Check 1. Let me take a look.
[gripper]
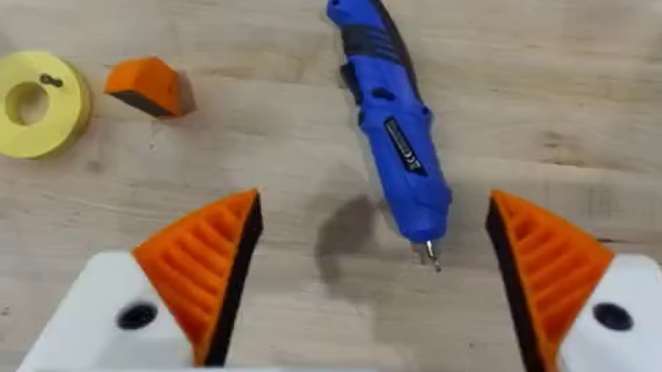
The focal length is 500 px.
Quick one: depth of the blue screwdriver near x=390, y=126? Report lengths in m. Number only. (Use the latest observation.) 0.369
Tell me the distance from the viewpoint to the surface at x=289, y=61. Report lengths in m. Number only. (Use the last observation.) 0.423
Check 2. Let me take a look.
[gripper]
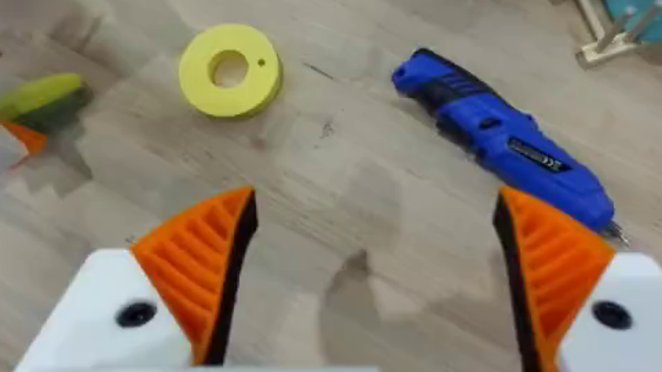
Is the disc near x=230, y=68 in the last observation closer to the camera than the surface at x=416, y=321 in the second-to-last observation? No.
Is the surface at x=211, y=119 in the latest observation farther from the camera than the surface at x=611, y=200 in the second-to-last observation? Yes.
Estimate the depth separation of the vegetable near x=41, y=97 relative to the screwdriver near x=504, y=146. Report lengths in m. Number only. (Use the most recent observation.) 0.064
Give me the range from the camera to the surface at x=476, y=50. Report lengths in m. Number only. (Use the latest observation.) 0.442
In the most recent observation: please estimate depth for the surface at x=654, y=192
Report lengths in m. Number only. 0.400
